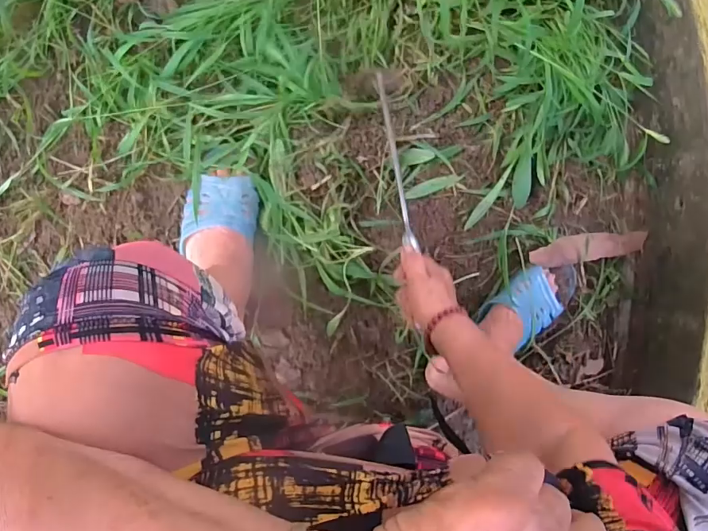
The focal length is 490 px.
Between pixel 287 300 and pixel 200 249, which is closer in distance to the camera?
pixel 200 249

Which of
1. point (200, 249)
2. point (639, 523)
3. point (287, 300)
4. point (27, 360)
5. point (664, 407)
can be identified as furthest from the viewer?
point (287, 300)

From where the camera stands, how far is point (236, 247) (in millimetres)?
565

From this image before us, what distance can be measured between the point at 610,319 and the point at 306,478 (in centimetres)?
60.0

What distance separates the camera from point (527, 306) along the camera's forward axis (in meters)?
0.621

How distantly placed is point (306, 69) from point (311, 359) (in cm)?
36.8

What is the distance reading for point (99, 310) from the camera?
201 millimetres

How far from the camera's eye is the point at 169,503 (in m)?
0.152

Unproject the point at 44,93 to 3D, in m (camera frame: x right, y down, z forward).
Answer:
(-0.469, -0.262, 0.608)

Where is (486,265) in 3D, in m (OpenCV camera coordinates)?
(0.185, 0.002, 0.665)

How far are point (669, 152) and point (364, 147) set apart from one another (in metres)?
0.461

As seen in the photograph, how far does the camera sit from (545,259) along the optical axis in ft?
2.067

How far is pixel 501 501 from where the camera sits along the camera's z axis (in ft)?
0.423

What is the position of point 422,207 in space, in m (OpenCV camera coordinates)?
(0.093, -0.077, 0.654)

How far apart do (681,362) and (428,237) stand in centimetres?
42.3

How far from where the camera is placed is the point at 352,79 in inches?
24.09

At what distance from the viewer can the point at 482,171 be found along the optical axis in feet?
2.149

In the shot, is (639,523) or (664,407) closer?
(639,523)

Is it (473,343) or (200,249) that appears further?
(200,249)

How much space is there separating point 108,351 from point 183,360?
3.7 centimetres

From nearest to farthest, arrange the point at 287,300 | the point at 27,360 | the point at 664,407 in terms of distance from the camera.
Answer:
1. the point at 27,360
2. the point at 664,407
3. the point at 287,300

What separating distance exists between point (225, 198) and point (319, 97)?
0.561 ft

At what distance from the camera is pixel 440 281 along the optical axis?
544 mm
